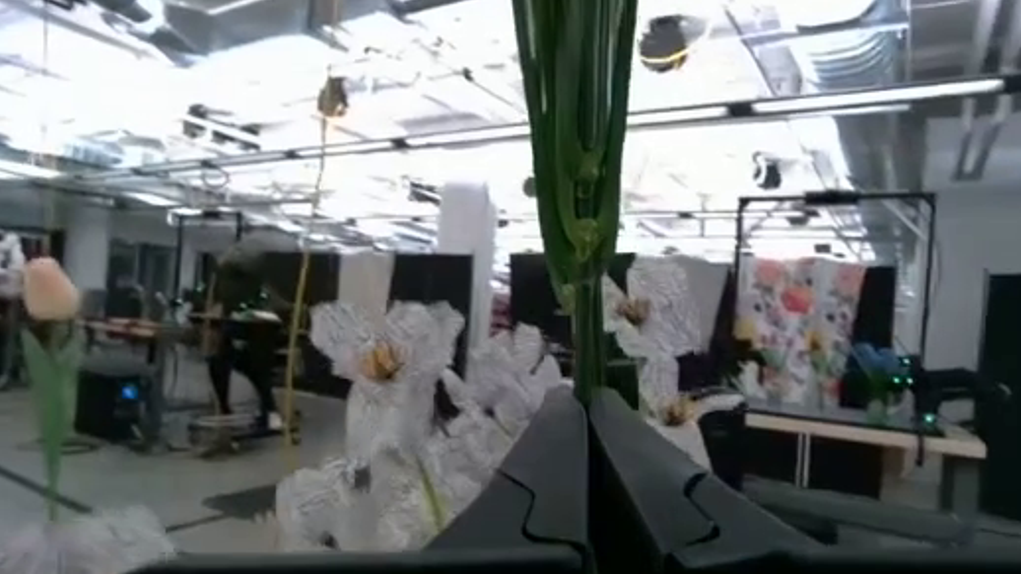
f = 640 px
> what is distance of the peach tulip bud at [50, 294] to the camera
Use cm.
Depth: 45.0 cm.
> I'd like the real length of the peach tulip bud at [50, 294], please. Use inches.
around 1.7 in
